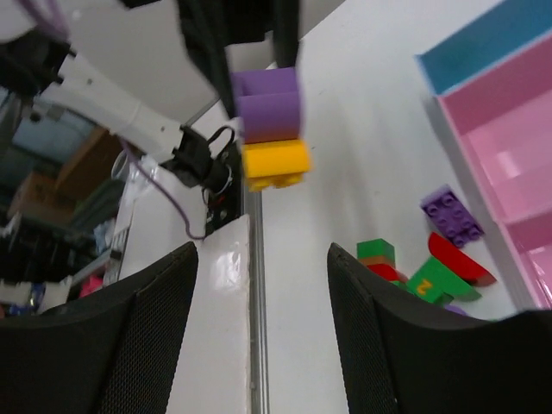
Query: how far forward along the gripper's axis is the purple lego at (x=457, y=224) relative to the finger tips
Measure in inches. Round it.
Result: 5in.
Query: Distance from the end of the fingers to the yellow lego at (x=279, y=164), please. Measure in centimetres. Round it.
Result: 4cm.
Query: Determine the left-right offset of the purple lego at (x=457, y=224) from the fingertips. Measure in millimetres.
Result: Right: 182mm.
